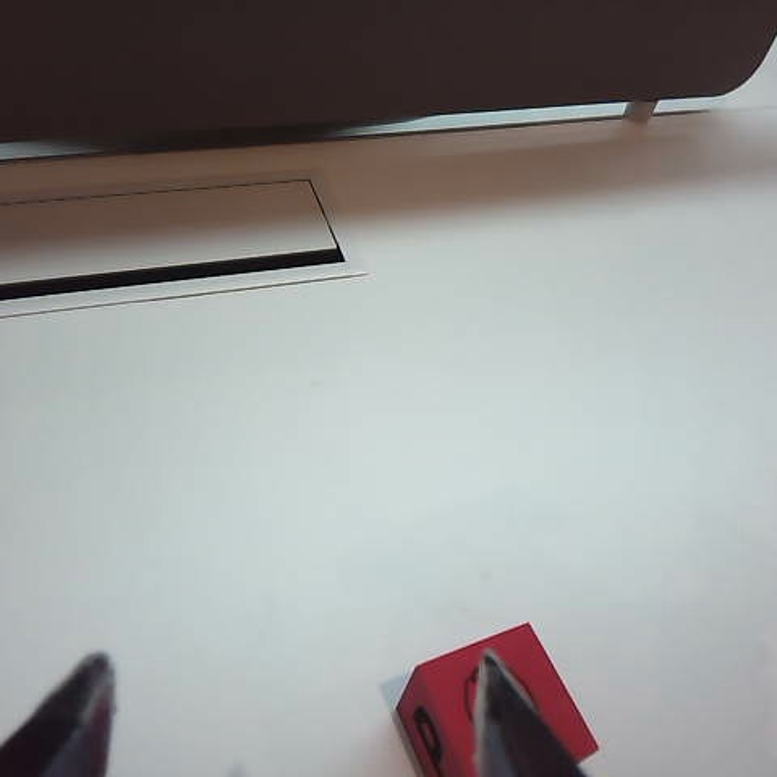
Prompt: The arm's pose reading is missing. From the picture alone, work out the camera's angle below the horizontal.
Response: 49°

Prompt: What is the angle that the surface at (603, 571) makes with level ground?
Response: 0°

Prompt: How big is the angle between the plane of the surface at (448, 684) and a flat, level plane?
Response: 0°

